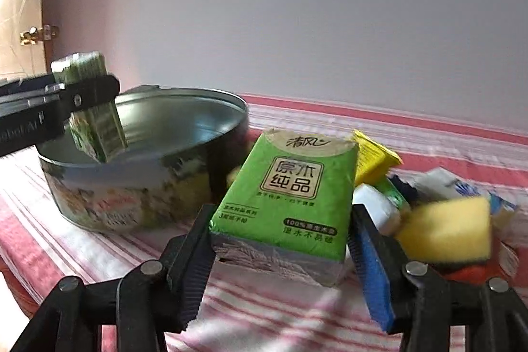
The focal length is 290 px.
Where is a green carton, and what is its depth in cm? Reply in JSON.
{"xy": [282, 218], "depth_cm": 10.5}
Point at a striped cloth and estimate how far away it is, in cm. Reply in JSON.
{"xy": [271, 350], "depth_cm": 15.3}
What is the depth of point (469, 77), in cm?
50.6
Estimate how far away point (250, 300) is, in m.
0.19
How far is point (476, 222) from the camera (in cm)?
18.3
